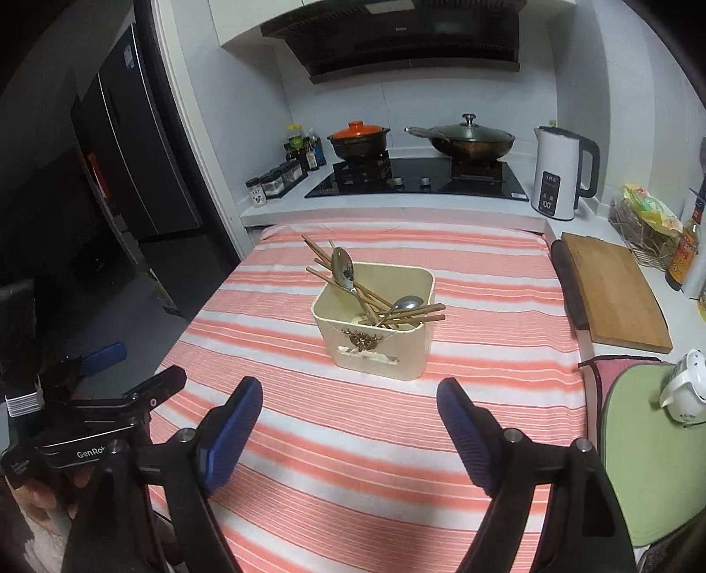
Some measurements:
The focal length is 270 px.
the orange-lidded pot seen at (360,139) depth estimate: 83 cm.
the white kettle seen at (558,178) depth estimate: 47 cm.
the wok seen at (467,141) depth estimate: 65 cm.
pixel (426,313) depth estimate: 33 cm.
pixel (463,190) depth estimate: 73 cm.
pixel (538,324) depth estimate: 40 cm.
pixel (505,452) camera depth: 7 cm.
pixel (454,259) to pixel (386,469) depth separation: 27 cm.
